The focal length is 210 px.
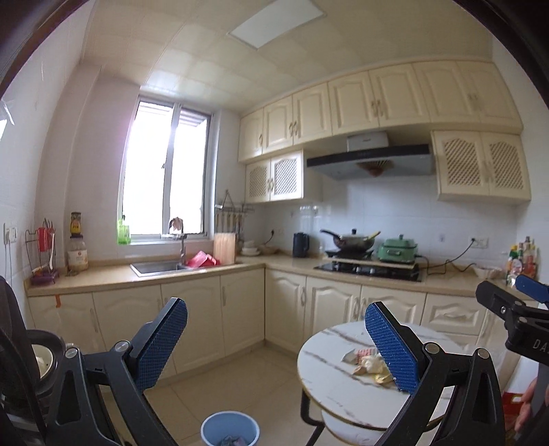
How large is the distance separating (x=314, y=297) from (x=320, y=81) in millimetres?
1755

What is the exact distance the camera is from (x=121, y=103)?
1247 mm

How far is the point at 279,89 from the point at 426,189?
1571mm

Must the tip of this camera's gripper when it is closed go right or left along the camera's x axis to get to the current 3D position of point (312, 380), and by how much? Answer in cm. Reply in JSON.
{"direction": "right", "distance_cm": 7.5}

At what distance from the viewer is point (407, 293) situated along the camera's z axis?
101.9 cm

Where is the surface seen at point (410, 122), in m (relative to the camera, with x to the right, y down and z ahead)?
(0.862, -0.767, 1.035)

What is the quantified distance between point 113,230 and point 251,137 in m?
1.60

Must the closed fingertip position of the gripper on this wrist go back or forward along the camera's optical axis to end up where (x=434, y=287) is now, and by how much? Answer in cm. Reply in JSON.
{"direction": "forward", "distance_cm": 77.0}

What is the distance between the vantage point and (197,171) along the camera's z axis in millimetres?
2072

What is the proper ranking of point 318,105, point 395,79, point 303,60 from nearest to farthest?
1. point 395,79
2. point 303,60
3. point 318,105

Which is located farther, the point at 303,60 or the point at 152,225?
the point at 152,225

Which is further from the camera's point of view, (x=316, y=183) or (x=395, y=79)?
(x=316, y=183)

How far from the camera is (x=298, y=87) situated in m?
1.63

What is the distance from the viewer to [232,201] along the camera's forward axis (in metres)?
2.24

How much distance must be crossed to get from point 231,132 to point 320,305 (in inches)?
77.76

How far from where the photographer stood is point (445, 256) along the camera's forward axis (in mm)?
1270

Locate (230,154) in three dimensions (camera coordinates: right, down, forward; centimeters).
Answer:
(-48.2, -95.5, 218.8)

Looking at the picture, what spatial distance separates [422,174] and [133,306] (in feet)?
7.04

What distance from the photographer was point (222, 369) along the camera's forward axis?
133.5cm

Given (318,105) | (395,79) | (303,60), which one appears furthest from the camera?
(318,105)

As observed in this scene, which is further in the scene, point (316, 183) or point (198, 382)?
point (316, 183)

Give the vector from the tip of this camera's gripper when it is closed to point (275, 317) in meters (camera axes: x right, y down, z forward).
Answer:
(0.001, 0.568, 1.572)

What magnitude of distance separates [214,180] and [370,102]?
159.2 cm

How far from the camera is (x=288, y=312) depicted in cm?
160.9

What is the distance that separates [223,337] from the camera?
1.54 meters

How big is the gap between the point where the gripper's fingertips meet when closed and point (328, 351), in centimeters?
44.5

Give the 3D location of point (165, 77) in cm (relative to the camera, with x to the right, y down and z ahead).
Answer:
(-97.4, -147.3, 134.3)
